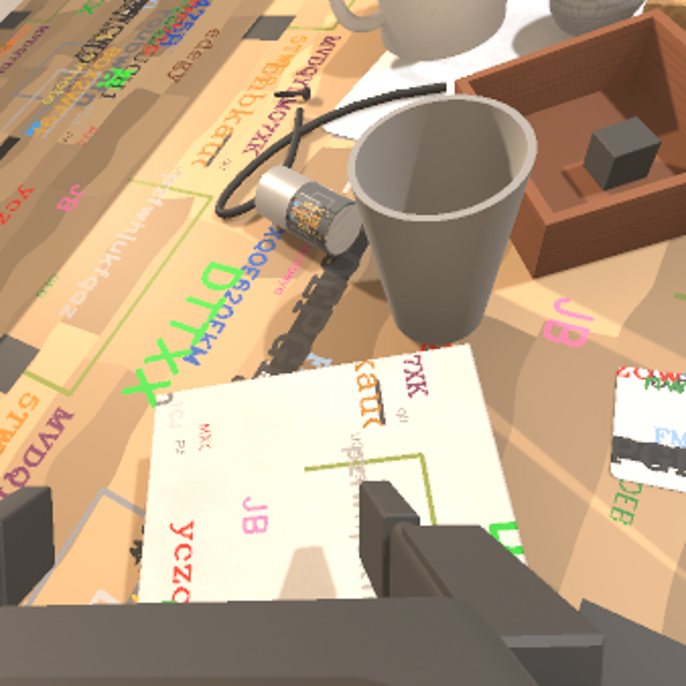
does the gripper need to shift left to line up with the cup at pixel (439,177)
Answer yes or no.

no

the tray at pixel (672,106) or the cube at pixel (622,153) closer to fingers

cube

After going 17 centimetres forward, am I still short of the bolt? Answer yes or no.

yes

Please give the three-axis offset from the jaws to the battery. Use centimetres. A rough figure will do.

4 to the right; 12 up; 16 forward

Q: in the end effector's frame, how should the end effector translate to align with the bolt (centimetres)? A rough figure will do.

4 to the right; 23 up

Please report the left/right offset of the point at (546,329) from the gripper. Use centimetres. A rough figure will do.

15 to the right

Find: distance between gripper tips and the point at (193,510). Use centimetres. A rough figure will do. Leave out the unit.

6

